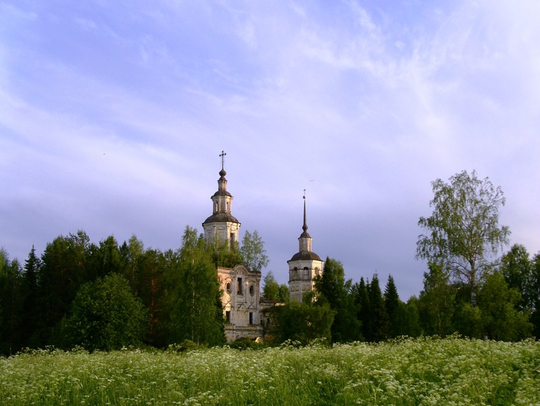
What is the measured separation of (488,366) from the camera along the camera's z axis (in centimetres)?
1318

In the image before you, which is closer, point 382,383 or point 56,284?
point 382,383

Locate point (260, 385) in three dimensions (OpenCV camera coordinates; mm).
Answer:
(-197, 3906, 12867)

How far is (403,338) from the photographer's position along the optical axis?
2109cm

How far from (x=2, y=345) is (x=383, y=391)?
140ft

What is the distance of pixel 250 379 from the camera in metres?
13.2

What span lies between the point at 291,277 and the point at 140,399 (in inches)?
2463

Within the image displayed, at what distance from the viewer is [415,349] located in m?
16.3

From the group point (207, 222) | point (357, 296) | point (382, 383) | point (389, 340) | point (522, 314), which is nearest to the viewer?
point (382, 383)

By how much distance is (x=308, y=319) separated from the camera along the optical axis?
45.3m

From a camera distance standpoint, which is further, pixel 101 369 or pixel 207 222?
pixel 207 222

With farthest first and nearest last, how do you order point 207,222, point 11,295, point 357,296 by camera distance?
point 207,222, point 357,296, point 11,295

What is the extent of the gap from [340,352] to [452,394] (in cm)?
478

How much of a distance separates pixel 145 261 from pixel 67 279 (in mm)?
6960

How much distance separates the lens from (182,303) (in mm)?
43656

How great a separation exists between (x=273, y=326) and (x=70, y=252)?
20.9 metres

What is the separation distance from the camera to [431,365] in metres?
13.2

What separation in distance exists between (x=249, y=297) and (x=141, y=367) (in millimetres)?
49361

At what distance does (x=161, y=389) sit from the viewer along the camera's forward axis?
522 inches

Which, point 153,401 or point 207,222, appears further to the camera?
point 207,222

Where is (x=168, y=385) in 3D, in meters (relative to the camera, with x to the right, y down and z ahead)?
(-2.20, 3.97, 13.07)

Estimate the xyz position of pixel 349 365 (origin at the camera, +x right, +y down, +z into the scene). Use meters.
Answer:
(1.80, 3.69, 13.70)

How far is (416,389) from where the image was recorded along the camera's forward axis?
38.4ft
